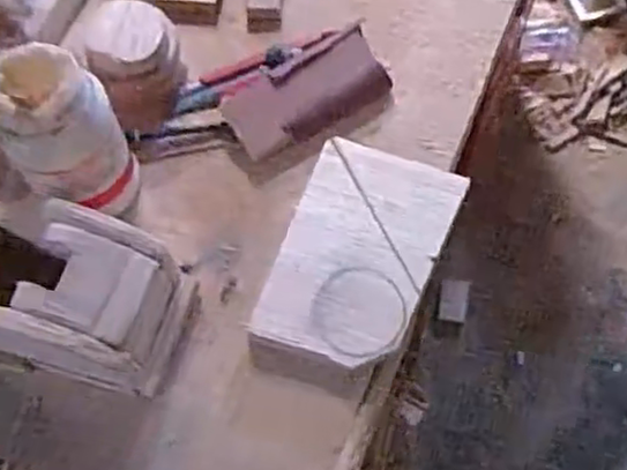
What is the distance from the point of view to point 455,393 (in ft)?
4.851

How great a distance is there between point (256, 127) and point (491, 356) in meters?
1.032

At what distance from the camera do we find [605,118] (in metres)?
1.669

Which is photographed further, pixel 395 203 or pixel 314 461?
pixel 395 203

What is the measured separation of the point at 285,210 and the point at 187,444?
7.60 inches

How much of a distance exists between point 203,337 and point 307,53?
0.815 feet

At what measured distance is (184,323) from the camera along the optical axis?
56.2 cm

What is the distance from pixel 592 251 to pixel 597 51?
0.441m

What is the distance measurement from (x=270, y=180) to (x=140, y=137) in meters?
0.108

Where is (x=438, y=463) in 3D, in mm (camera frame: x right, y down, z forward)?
(234, 426, 1408)

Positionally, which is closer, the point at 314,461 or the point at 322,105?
the point at 314,461

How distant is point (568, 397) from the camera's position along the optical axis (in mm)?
1475

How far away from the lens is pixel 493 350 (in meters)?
1.521

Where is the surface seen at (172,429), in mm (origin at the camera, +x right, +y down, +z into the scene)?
(-97, 135, 535)

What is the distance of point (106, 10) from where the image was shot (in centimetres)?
63.8

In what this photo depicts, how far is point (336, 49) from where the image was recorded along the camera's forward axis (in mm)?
642

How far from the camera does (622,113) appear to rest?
1.670 meters

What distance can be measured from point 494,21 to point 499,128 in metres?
1.039

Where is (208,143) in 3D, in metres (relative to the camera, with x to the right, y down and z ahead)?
(-0.083, -0.072, 0.626)

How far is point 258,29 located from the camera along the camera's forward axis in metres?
0.684
